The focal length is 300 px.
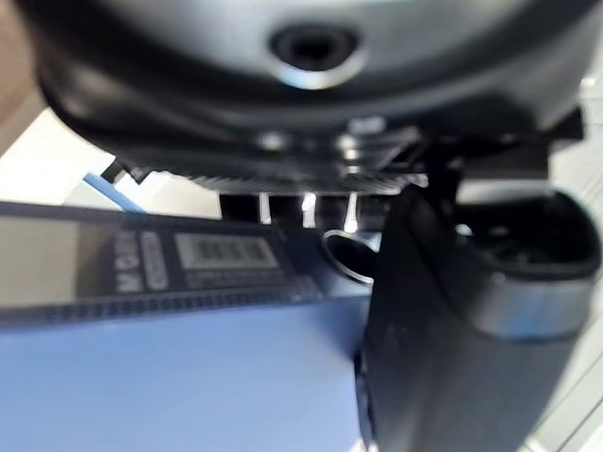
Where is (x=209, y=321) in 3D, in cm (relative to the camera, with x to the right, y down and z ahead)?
(-1.9, 2.0, 6.0)

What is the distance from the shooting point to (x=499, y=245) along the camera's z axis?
4.8 centimetres

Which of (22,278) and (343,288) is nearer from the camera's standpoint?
(22,278)

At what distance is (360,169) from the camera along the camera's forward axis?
58 millimetres

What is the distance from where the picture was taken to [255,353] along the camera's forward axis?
7.0cm

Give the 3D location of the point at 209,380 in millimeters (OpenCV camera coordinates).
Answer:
(-21, 35, 67)

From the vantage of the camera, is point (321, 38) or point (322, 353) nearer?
point (321, 38)

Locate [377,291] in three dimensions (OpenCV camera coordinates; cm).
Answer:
(1.7, 1.5, 6.6)

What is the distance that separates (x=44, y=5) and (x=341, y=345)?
8.8 centimetres

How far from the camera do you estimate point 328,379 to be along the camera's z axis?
3.45 inches

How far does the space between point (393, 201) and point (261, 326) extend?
40mm

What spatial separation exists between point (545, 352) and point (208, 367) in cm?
6.3

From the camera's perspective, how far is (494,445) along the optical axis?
0.177ft

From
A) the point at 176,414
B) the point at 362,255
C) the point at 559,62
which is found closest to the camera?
the point at 559,62

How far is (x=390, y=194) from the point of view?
3.26 inches

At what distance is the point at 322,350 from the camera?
8.0 centimetres

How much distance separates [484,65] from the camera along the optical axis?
0.137ft

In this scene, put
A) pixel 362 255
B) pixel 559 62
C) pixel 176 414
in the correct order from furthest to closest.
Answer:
pixel 362 255 → pixel 176 414 → pixel 559 62

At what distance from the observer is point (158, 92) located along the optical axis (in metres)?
0.047

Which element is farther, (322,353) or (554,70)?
(322,353)

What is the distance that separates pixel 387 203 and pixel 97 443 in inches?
3.63

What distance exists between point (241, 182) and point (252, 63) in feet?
0.102
